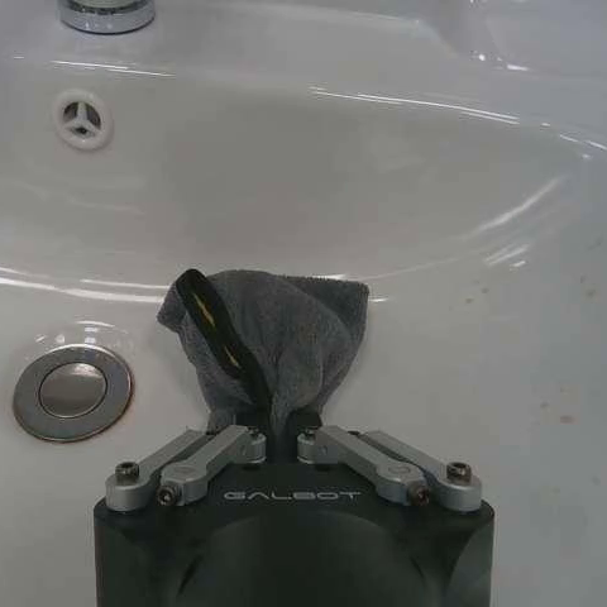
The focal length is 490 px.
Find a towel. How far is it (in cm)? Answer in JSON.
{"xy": [276, 337], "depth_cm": 19.6}
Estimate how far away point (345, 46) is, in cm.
25.9
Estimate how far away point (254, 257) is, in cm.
27.1
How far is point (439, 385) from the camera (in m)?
0.237
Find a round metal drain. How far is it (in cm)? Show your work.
Position in the image: (71, 392)
Edges: (15, 393), (132, 393)
Size in pixels = 132 - 15 = 117 px
Real size: about 6.0 cm
Distance from the camera = focal length * real size / size in pixels = 490 * 6.0 / 117 = 25.1 cm
